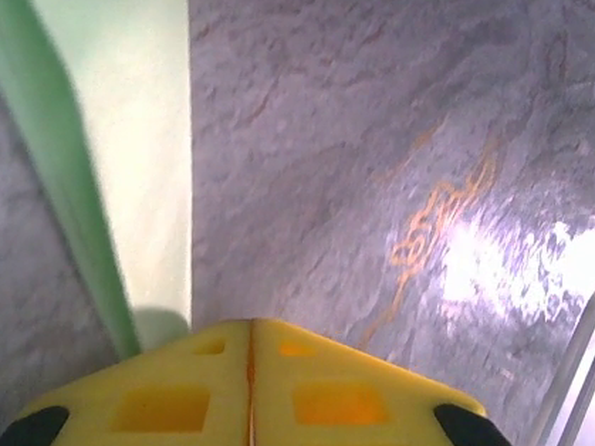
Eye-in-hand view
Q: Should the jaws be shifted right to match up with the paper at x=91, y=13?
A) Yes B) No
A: B
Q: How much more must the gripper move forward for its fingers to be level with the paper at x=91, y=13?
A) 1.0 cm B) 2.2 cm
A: A
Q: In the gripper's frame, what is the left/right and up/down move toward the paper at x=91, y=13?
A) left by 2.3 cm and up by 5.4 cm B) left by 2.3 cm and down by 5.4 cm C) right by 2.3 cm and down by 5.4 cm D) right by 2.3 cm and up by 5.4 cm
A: A
